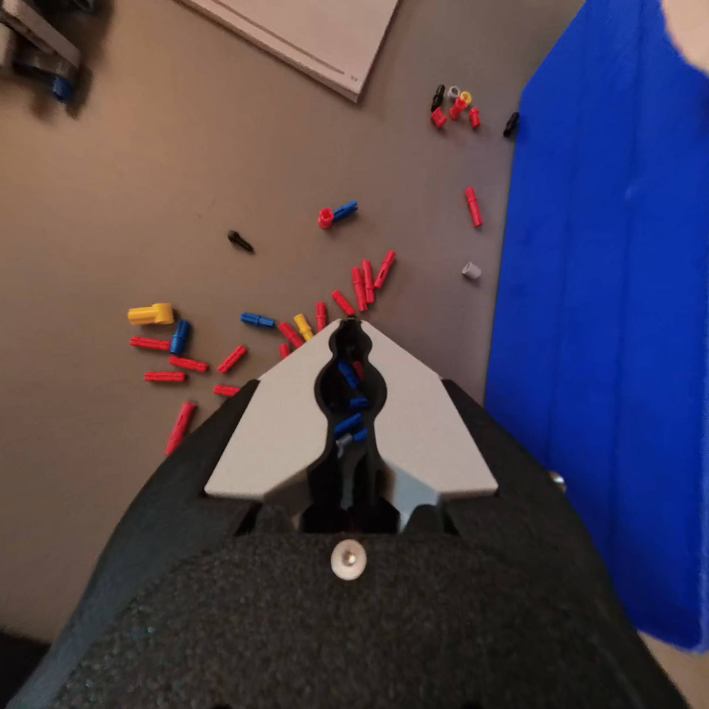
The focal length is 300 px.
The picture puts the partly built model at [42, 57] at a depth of 12.8 cm.
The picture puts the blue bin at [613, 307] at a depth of 10.6 cm.
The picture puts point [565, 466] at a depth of 11.3 cm.
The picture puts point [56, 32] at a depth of 12.5 cm.
